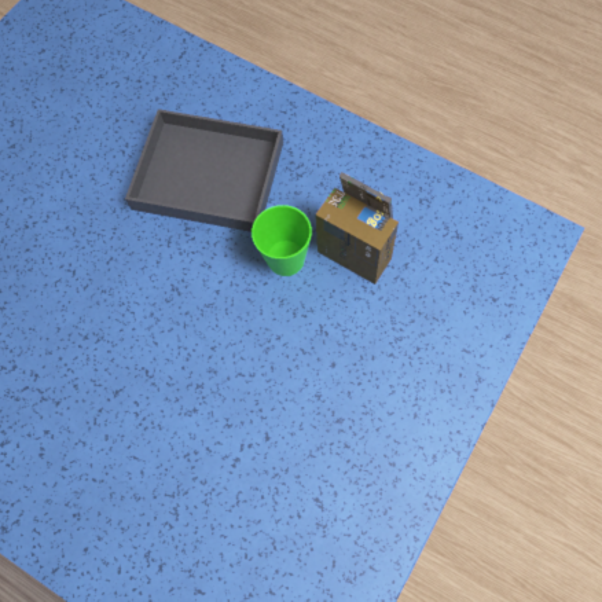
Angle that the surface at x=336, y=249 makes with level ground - 90 deg
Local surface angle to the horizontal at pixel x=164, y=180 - 0 deg
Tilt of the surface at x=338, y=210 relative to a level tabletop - 0 deg
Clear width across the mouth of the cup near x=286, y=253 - 7 centimetres
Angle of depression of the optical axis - 69 deg
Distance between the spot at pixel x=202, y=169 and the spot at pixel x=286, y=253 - 17 centimetres
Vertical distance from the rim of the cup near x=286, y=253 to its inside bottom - 7 centimetres
